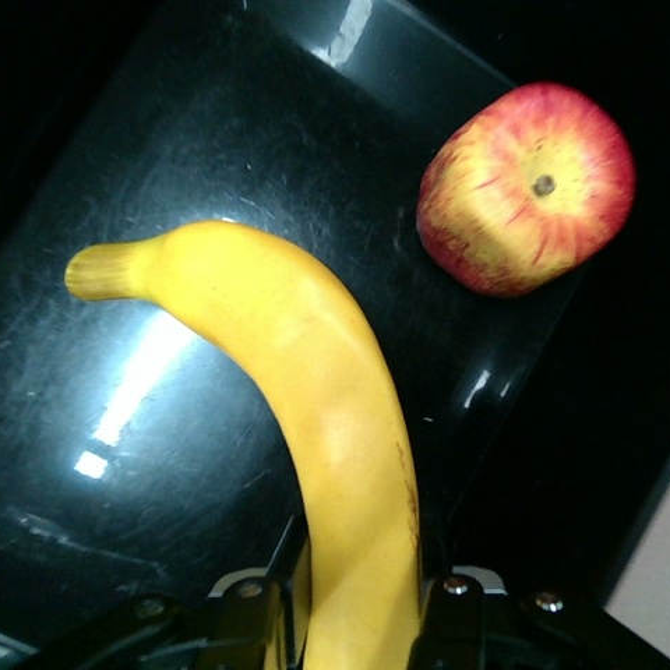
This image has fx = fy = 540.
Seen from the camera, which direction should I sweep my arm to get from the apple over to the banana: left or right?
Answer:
left
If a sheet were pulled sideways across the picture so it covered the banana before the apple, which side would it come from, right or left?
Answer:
left
